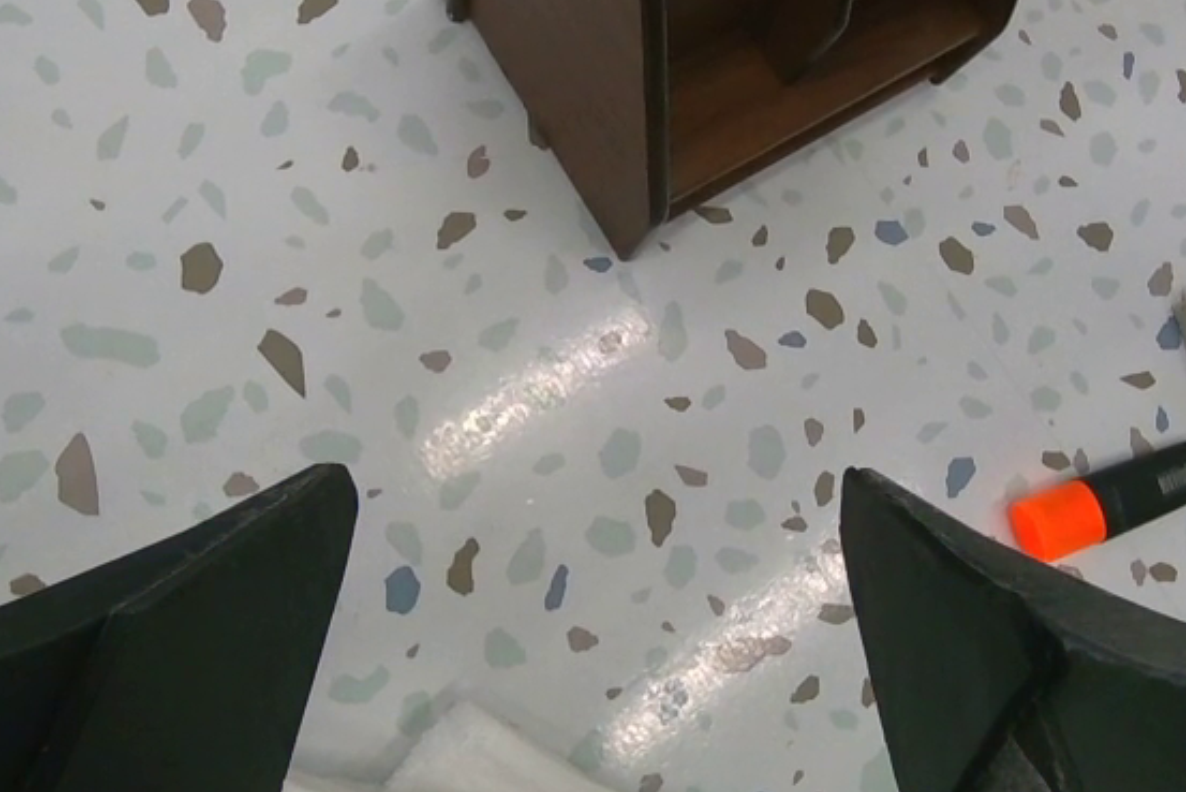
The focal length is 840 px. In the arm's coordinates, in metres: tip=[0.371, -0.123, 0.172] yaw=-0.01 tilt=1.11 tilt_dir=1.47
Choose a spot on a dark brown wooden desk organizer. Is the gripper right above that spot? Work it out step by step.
Dark brown wooden desk organizer: at (751, 11)
Spot straight below the gripper: (526, 527)
Offset right in the picture ≈ 0.068 m
Offset up in the picture ≈ 0.176 m
Picture right, in the arm's axes = (cos(yaw), sin(yaw)) = (cos(-0.01), sin(-0.01)) = (1.000, -0.010)
Picture up, in the arm's axes = (-sin(yaw), cos(yaw)) = (0.010, 1.000)
Move = offset right × picture right + offset up × picture up = 0.068 × (1.000, -0.010) + 0.176 × (0.010, 1.000) = (0.070, 0.175) m
New position = tip + move = (0.371, -0.123) + (0.070, 0.175) = (0.441, 0.052) m
Distance to move = √(0.070² + 0.175²) = 0.188 m
Lined up (within 0.02 m)? 0.188 ≥ 0.02, so no
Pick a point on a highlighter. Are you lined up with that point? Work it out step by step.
Highlighter: at (1109, 501)
Spot straight below the gripper: (526, 527)
Offset right in the picture ≈ 0.236 m
Offset up in the picture ≈ 0.011 m
Picture right, in the arm's axes = (cos(yaw), sin(yaw)) = (cos(-0.01), sin(-0.01)) = (1.000, -0.010)
Picture up, in the arm's axes = (-sin(yaw), cos(yaw)) = (0.010, 1.000)
Move = offset right × picture right + offset up × picture up = 0.236 × (1.000, -0.010) + 0.011 × (0.010, 1.000) = (0.236, 0.009) m
New position = tip + move = (0.371, -0.123) + (0.236, 0.009) = (0.607, -0.114) m
Distance to move = √(0.236² + 0.009²) = 0.236 m
Lined up (within 0.02 m)? 0.236 ≥ 0.02, so no
